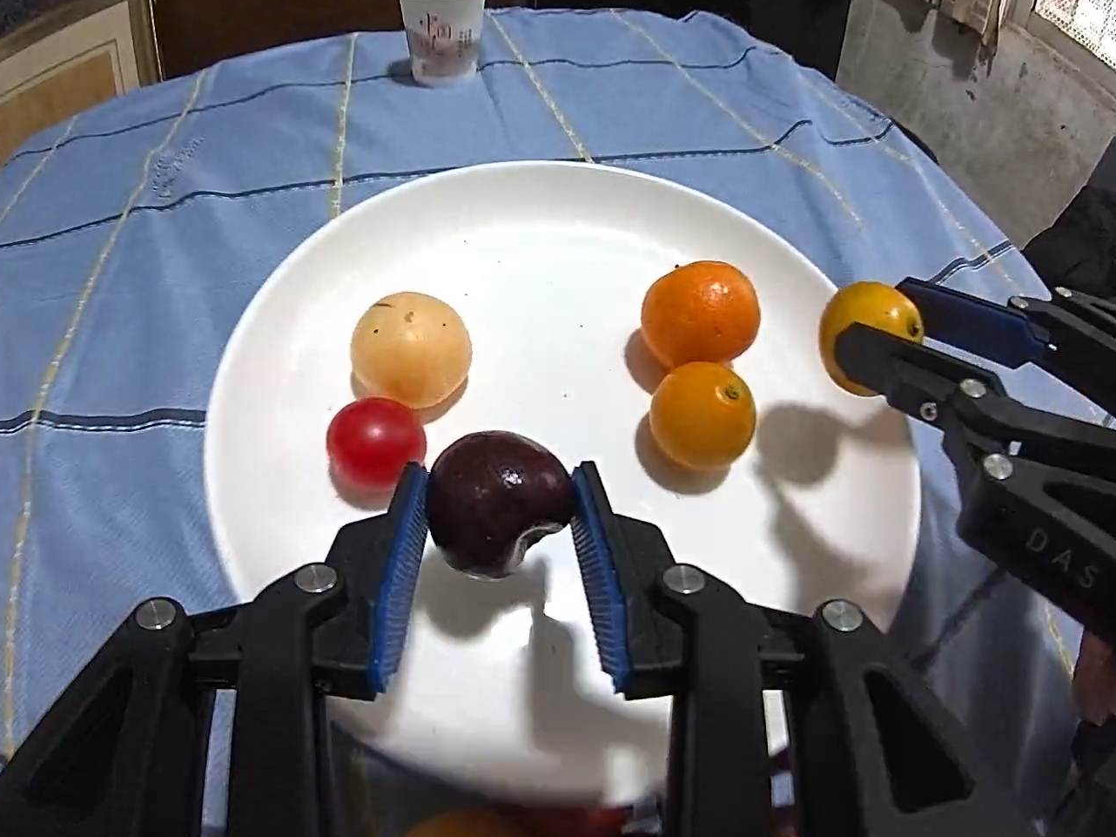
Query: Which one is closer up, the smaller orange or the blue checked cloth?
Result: the smaller orange
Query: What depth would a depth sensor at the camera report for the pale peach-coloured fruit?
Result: 6.9 inches
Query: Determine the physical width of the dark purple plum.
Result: 1.3 inches
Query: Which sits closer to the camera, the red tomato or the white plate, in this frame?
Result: the red tomato
